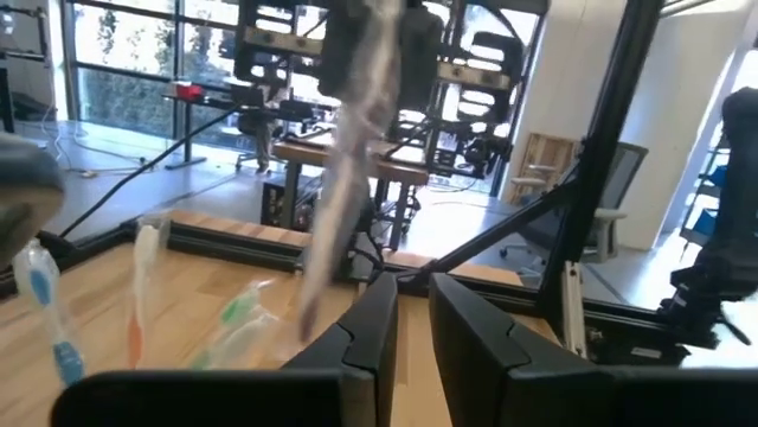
1. The plastic-wrapped toothbrush at 36,268: still ahead of the fingertips after they advance 4 cm in the direction they face?
Options: Yes | No
Yes
2. What lateral correction lines the TCP up with the plastic-wrapped toothbrush at 36,268?
Options: 19 cm left | 19 cm right
19 cm left
